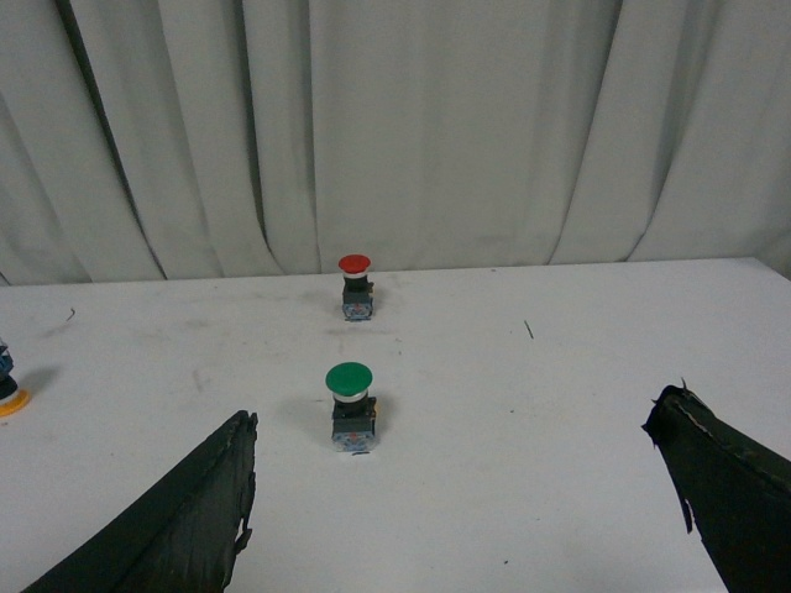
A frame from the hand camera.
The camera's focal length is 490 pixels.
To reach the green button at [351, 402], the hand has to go left.
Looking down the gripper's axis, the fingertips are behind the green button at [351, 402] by 23.0 centimeters.
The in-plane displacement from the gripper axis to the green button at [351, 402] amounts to 4.5 centimeters left and 20.1 centimeters down.
